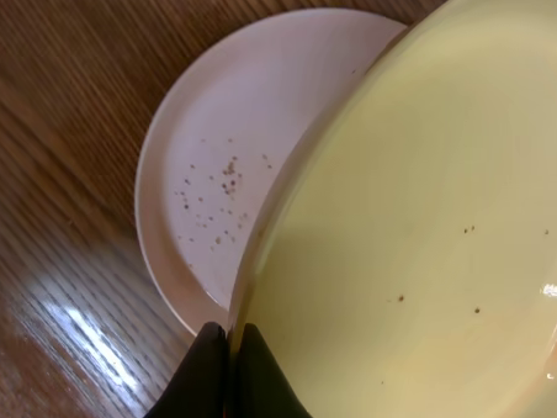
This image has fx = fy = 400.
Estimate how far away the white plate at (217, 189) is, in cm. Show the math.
Physical span ≈ 16.7 cm
Edges: (154, 283), (316, 9)
Apparent span = √((316 − 154)² + (283 − 9)²) = 318 px
Distance = focal length × physical span / apparent span = 400 × 16.7 / 318 = 21.0 cm
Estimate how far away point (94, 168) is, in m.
0.227
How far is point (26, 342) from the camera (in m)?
0.239
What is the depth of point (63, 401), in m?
0.242
